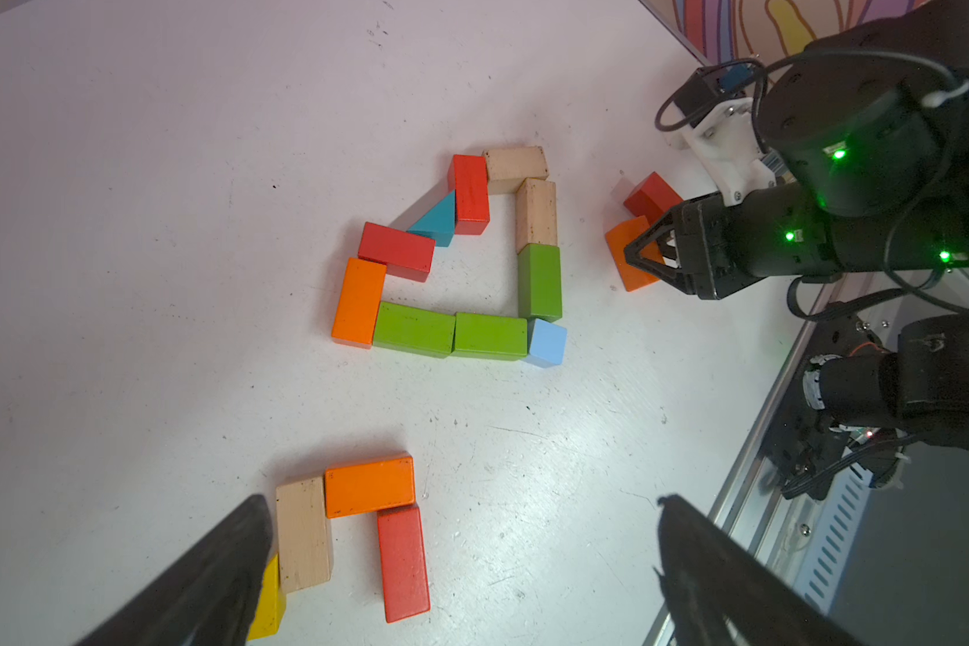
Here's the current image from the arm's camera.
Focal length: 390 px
For alignment with the yellow block at pixel column 273, row 601, what lateral step should the arm take? Use inches. Answer in JSON. Positive means left.

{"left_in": 4.5}

how far to the plain wood block at pixel column 512, row 163 from gripper tips in each direction
Use inches. Answer in JSON. Positive means left and up and forward.

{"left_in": -1.9, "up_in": 1.1, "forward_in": 12.0}

Determine if the end effector, advanced 6 in along its pointing direction, would still be short of the orange brick at pixel column 361, row 289. Answer in JSON.

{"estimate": true}

Along the gripper's forward direction, how far do the fingertips have left to the yellow block at pixel column 273, row 601? Use inches. Answer in JSON.

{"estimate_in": 2.8}

Operator check: the orange brick at pixel column 361, row 289 left or right of TCP? Answer in JSON.

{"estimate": "left"}

